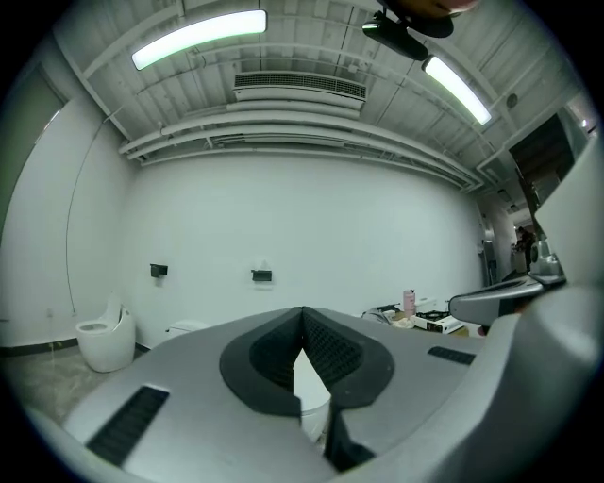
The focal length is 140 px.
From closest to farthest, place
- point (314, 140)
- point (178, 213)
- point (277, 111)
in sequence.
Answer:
point (277, 111)
point (178, 213)
point (314, 140)

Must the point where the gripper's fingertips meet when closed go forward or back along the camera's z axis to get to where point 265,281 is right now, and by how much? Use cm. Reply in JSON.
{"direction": "forward", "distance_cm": 115.5}

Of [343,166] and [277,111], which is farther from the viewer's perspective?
[343,166]

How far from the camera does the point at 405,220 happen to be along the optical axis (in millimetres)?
1593

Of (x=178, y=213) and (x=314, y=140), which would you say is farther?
(x=314, y=140)

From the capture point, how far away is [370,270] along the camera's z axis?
54.42 inches

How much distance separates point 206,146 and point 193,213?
3.223 ft

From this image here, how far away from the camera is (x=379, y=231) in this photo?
59.36 inches

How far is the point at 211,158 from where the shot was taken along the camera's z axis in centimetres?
156.8

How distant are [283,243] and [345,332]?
1.32m

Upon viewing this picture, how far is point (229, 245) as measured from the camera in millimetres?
1314

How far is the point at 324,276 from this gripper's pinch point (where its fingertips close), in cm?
127.1

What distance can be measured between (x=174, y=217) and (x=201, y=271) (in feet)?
2.50

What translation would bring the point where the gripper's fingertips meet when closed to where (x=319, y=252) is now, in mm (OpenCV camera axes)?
(172, 78, 1270)

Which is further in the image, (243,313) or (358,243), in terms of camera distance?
(358,243)

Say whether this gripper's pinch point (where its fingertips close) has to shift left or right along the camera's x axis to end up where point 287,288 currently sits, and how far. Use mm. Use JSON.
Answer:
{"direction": "left", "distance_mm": 135}

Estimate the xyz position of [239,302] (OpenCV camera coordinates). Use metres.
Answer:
(-0.572, 0.588, 1.194)

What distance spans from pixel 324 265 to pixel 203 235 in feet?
4.18

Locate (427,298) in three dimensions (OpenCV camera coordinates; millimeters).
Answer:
(1371, 652, 1185)

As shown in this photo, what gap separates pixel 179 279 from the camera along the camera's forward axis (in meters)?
1.17

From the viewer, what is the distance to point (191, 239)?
4.230 ft

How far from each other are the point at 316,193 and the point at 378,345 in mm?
1601

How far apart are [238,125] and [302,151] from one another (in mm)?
807

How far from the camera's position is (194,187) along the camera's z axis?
4.725 feet

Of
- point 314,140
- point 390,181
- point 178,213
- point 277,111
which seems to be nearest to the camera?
point 277,111

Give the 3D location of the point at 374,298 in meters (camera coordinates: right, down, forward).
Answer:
(0.752, 0.616, 1.310)

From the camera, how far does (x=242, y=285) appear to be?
4.053 feet
